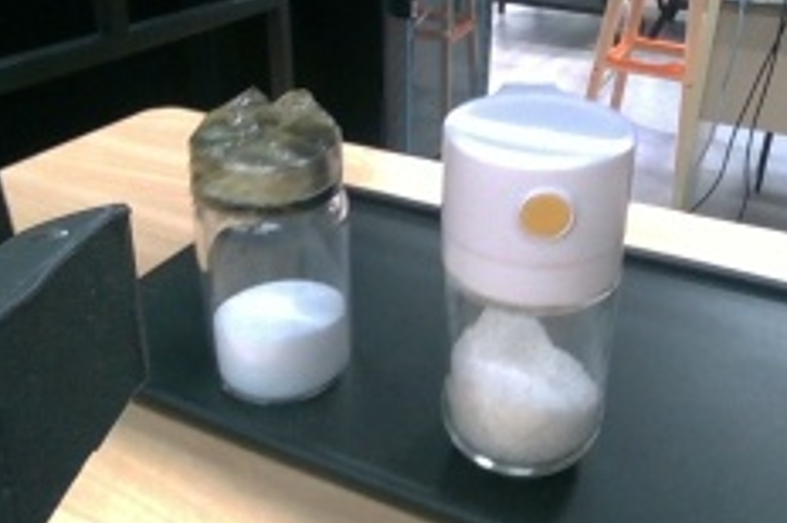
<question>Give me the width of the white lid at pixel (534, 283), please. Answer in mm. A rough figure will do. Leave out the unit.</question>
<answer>53</answer>
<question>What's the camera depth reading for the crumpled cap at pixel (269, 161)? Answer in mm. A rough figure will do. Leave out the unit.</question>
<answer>255</answer>
